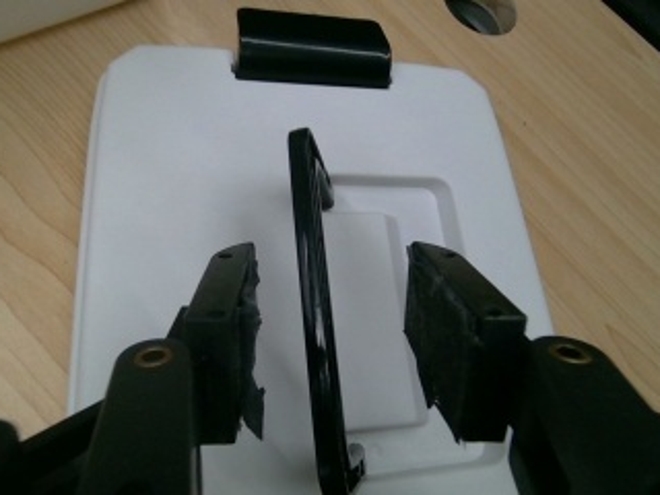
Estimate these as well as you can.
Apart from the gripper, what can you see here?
white plastic lid or case, black handle, black latch
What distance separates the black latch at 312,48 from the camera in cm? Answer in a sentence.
The depth of the black latch at 312,48 is 18.9cm.
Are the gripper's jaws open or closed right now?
open
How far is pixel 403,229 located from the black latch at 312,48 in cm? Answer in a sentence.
Pixel 403,229 and the black latch at 312,48 sit about 8.6cm from each other.
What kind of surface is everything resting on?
a light wood-grain surface
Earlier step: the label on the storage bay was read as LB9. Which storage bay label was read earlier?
LB9
